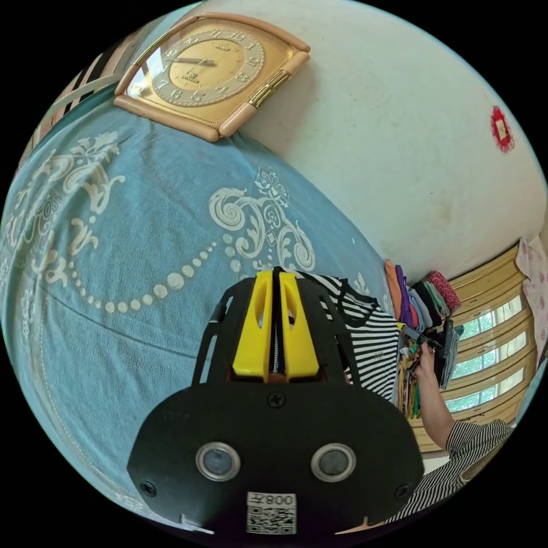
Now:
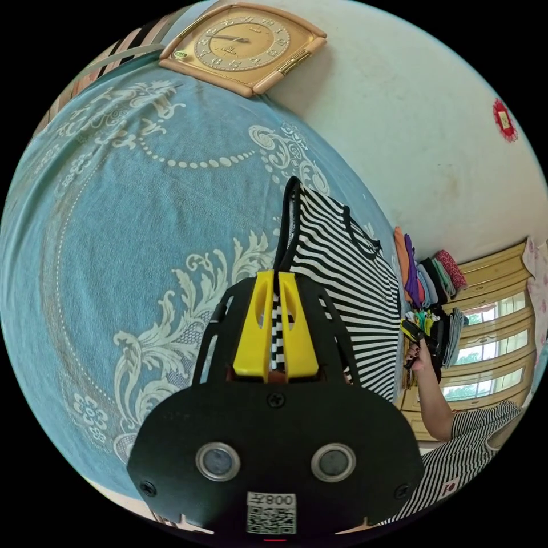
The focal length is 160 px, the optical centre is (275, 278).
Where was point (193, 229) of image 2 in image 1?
[157, 395]
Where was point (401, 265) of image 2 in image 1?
[393, 299]
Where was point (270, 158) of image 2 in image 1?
[237, 245]
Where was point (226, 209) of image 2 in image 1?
[187, 360]
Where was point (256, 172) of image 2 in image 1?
[218, 282]
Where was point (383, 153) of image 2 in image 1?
[372, 189]
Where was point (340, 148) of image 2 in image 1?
[325, 187]
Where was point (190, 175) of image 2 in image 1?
[135, 323]
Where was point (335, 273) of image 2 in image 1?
hidden
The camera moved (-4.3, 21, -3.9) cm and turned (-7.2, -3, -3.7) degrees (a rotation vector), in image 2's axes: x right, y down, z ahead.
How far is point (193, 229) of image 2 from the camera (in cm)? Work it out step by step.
Same point in image 1: (157, 395)
Lens distortion: too large to triangulate
Depth ≈ 22.0 cm
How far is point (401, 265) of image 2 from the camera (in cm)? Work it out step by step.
Same point in image 1: (393, 299)
Lens distortion: too large to triangulate
Depth ≈ 106.7 cm
